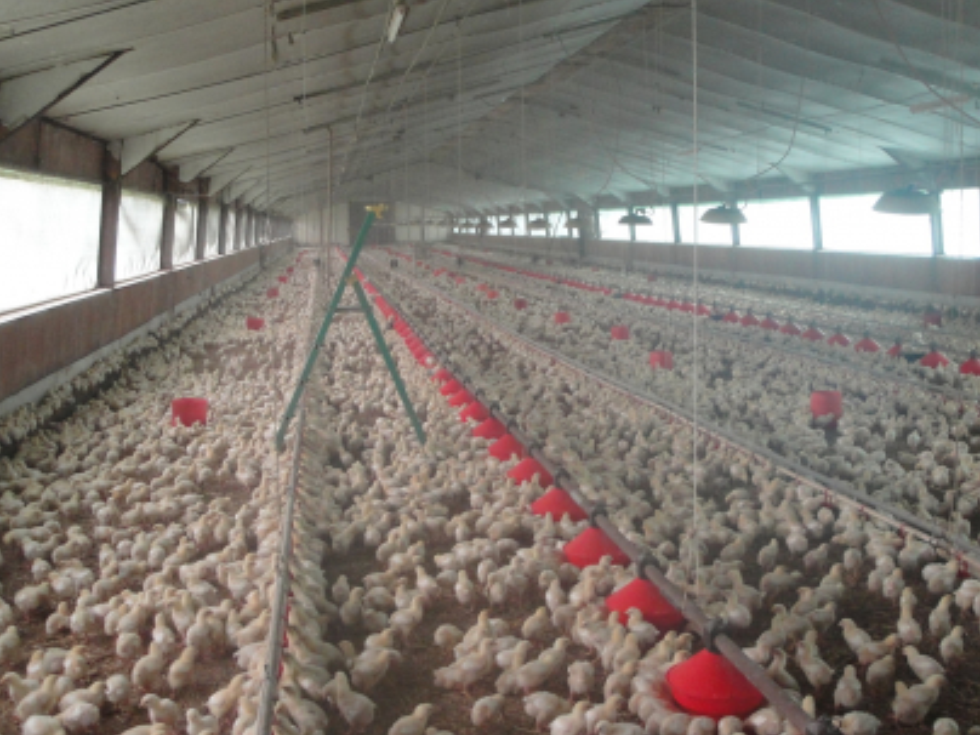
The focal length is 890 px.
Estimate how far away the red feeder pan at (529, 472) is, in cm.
527.1
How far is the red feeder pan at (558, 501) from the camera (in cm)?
472.9
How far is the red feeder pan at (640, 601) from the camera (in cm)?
349.0
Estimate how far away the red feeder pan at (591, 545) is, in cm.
414.1
